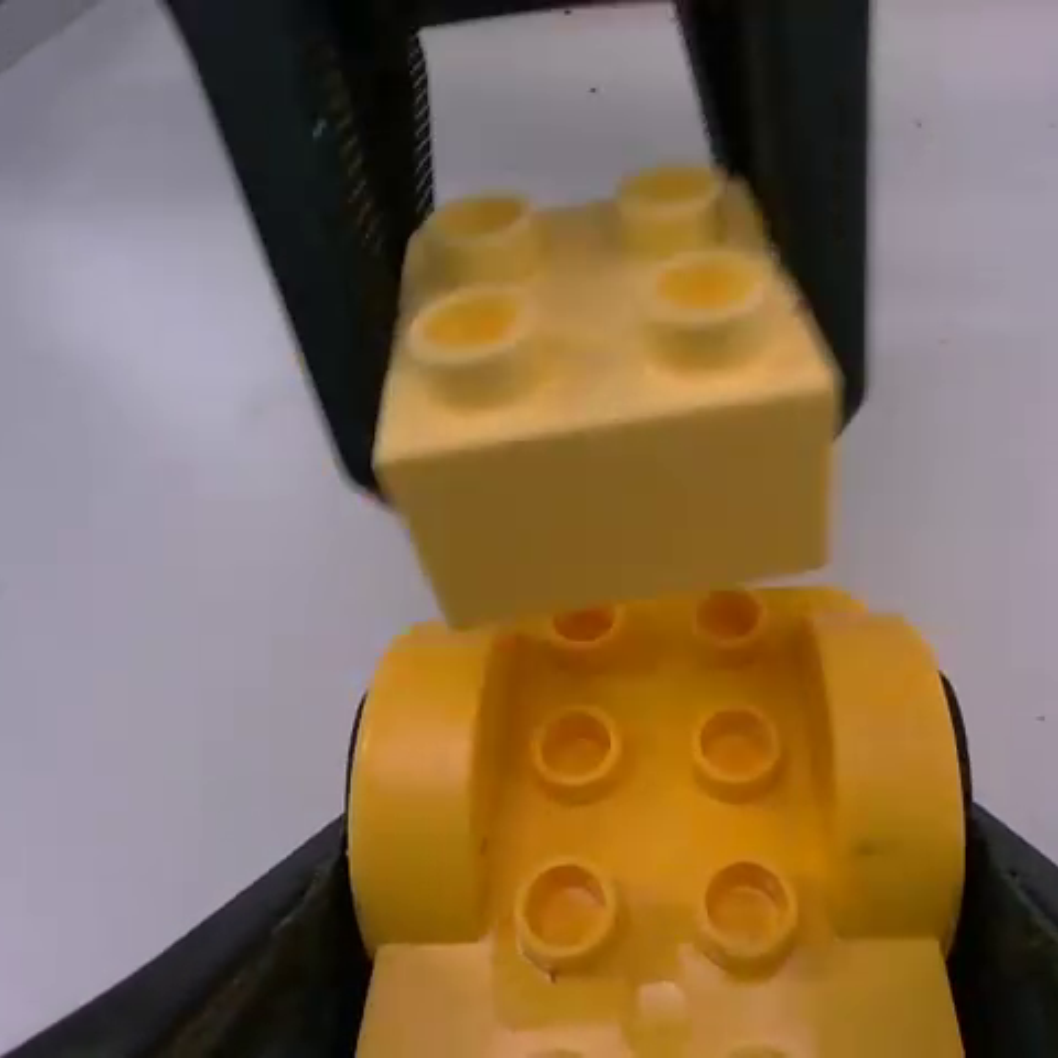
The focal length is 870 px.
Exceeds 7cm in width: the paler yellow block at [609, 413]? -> no
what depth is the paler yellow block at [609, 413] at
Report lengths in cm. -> 6.1cm
